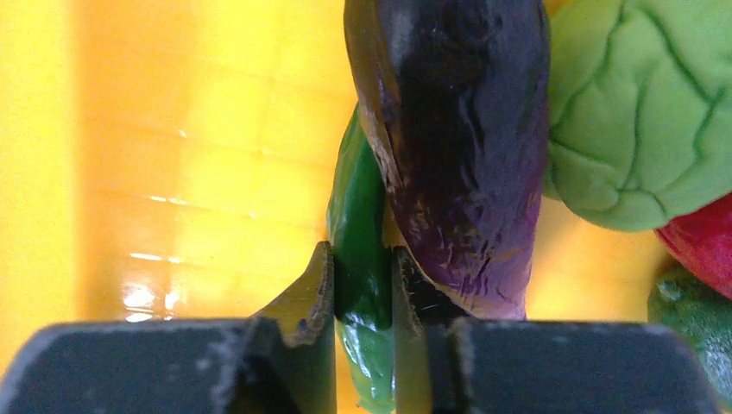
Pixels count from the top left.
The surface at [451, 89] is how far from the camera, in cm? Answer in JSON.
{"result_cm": 7.6}
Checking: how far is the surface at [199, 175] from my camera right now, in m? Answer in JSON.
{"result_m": 0.132}
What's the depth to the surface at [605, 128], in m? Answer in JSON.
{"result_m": 0.087}
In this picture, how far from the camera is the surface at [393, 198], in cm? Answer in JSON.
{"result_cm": 9.7}
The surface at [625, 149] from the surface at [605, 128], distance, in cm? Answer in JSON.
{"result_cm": 0.7}
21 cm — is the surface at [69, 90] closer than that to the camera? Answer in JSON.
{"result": true}
